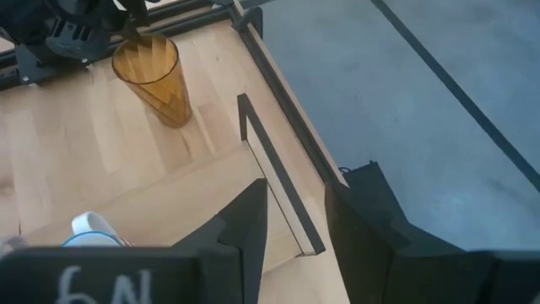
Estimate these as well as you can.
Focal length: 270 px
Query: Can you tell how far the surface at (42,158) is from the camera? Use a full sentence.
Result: The surface at (42,158) has a depth from the camera of 48 centimetres.
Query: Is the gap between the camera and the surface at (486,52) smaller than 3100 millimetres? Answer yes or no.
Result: Yes.
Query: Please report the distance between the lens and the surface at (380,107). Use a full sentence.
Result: In this image, the depth of the surface at (380,107) is roughly 155 centimetres.
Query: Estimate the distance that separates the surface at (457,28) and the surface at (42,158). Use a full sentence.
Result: The surface at (457,28) and the surface at (42,158) sit about 228 centimetres from each other.
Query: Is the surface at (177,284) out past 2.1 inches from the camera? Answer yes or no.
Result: No.
